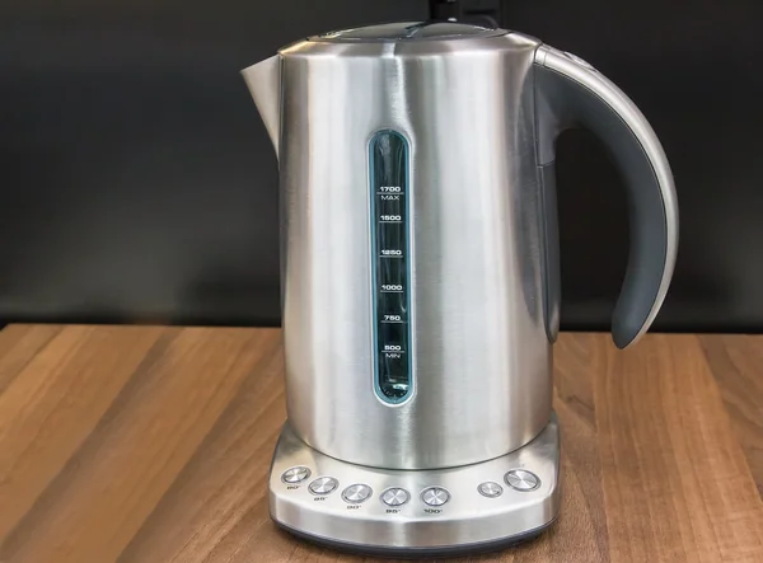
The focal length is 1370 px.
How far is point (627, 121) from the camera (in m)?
0.676
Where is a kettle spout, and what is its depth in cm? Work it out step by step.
Location: (267, 94)
Endpoints: (262, 61), (276, 155)
Apparent size = √((276 − 262)² + (155 − 61)²) = 95 px
Physical size ≈ 4.9 cm
Depth = focal length × physical size / apparent size = 1370 × 4.9 / 95 = 70.7 cm
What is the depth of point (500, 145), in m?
0.670
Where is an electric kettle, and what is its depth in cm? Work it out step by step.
Location: (436, 277)
Endpoints: (406, 552), (463, 26)
Apparent size = √((463 − 406)² + (552 − 26)²) = 529 px
Physical size ≈ 26.4 cm
Depth = focal length × physical size / apparent size = 1370 × 26.4 / 529 = 68.4 cm
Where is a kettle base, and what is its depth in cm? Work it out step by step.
Location: (415, 501)
Endpoints: (270, 501), (557, 498)
Apparent size = √((557 − 270)² + (501 − 498)²) = 287 px
Physical size ≈ 14.3 cm
Depth = focal length × physical size / apparent size = 1370 × 14.3 / 287 = 68.3 cm
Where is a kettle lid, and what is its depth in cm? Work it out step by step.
Location: (410, 33)
Endpoints: (310, 38), (504, 31)
Apparent size = √((504 − 310)² + (38 − 31)²) = 194 px
Physical size ≈ 9.6 cm
Depth = focal length × physical size / apparent size = 1370 × 9.6 / 194 = 67.8 cm
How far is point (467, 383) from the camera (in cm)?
68.8
